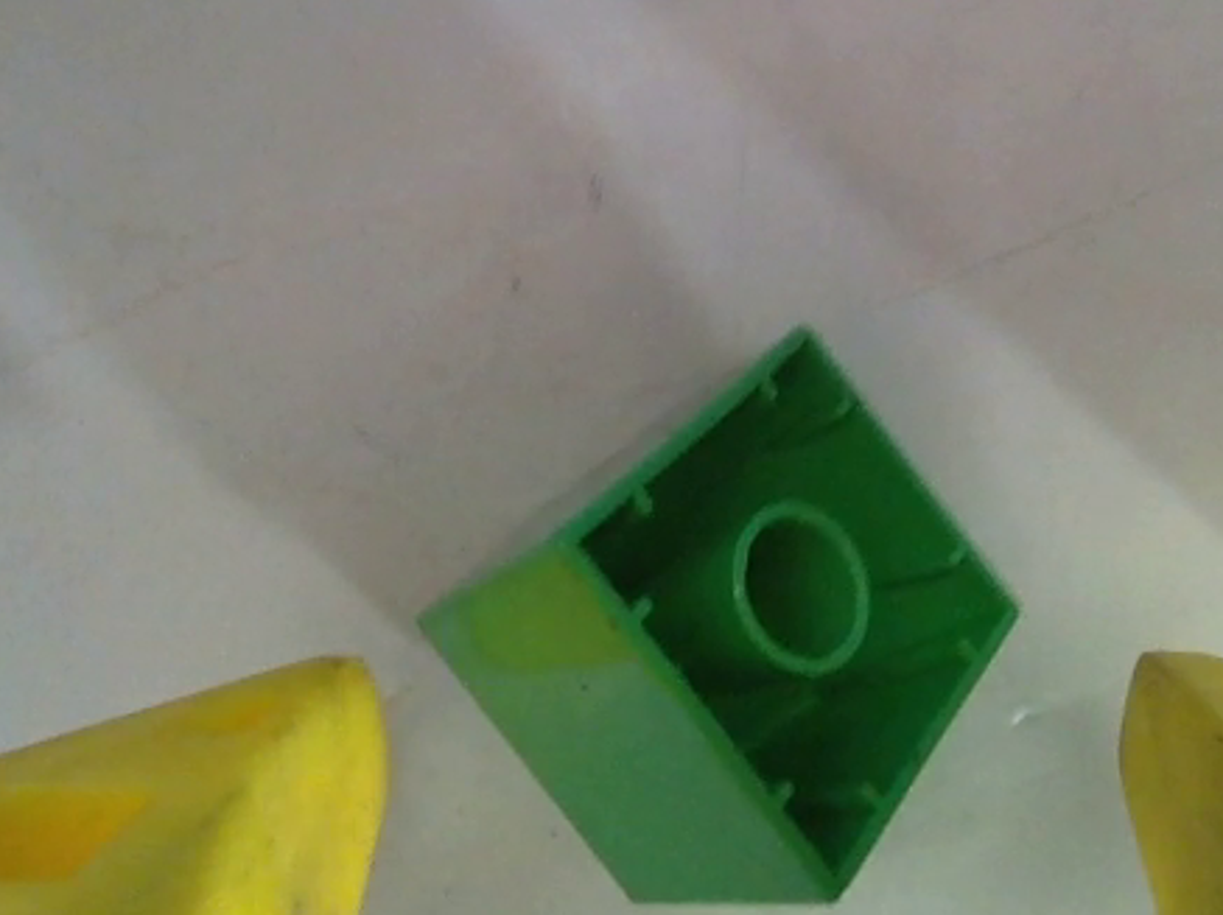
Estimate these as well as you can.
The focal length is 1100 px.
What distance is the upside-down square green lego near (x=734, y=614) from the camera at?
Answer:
0.081 m.
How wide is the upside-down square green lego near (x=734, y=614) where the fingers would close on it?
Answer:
0.031 m.
